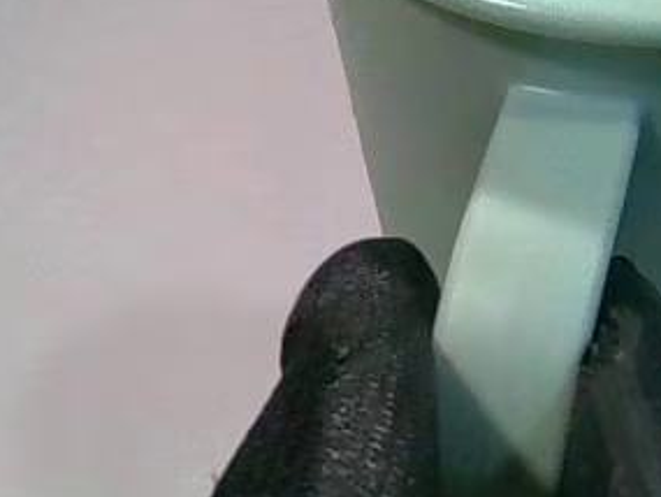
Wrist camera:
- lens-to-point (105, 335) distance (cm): 31.7
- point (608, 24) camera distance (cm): 7.1
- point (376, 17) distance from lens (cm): 9.0
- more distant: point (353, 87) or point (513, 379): point (353, 87)
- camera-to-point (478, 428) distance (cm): 7.5
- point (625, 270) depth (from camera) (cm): 8.1
